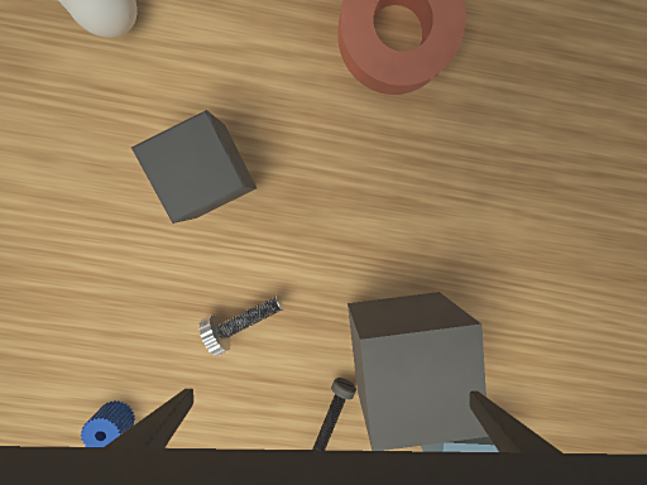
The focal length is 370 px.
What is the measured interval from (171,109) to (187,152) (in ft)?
0.179

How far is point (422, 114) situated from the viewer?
0.222 meters

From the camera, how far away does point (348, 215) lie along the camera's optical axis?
0.749 feet

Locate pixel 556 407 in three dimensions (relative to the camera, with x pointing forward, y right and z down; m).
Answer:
(0.250, 0.157, 0.111)

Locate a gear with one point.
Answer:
[108, 425]

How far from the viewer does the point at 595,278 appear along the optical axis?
24.0 cm

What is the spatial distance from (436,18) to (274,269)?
0.167 m

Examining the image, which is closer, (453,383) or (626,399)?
(453,383)

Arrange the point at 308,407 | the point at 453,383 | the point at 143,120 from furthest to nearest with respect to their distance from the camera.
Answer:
the point at 308,407
the point at 143,120
the point at 453,383

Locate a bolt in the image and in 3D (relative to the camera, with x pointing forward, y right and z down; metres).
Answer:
(221, 332), at (0.218, -0.060, 0.053)

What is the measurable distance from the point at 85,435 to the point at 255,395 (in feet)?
0.330

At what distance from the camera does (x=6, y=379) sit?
0.767 feet

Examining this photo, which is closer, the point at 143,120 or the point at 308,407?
the point at 143,120

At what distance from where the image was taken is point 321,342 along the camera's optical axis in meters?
0.238

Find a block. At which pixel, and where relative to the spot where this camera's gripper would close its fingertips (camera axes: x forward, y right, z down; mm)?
[417, 370], offset (67, 43, 15)

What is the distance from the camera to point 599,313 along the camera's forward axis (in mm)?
243

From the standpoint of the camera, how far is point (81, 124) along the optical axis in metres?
0.216

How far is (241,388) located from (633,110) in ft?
0.980

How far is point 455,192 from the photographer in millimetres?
229

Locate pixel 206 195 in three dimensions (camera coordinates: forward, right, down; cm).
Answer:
(18.3, -5.8, -2.3)
